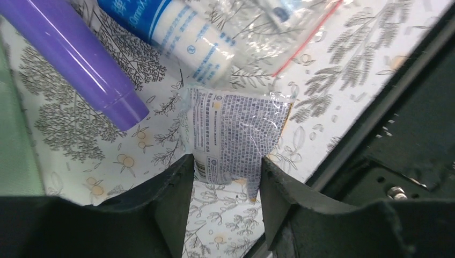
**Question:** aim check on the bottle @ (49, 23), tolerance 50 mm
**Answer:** No

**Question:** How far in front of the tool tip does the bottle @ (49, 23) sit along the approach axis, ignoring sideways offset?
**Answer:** ~46 mm

